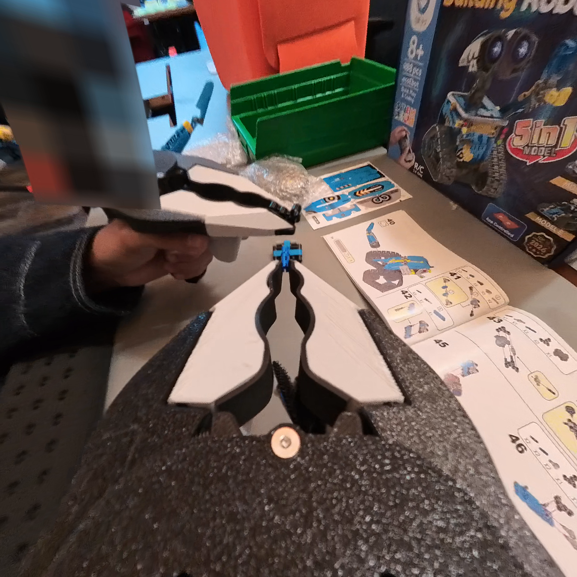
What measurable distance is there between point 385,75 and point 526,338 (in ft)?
1.662

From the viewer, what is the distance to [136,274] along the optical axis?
0.241 meters

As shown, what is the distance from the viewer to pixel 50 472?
0.633 feet

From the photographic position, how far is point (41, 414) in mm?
221

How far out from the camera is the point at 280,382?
0.765 feet

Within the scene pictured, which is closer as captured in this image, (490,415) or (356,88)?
(490,415)

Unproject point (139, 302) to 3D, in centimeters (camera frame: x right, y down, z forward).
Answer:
(-19.3, 1.8, 31.3)

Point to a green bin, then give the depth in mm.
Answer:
(312, 118), 394 mm

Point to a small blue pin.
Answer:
[285, 253]

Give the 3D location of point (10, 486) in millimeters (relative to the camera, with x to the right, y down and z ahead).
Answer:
(-218, 155, 190)

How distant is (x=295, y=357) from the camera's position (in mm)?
247

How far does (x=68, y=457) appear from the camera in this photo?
7.85 inches

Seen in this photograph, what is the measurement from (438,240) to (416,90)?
8.61 inches

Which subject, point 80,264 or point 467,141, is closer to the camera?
point 80,264

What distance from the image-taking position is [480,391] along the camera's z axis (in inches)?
7.89

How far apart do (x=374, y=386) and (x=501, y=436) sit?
201mm

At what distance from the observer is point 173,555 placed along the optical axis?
0.038 meters

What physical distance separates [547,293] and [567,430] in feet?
0.466
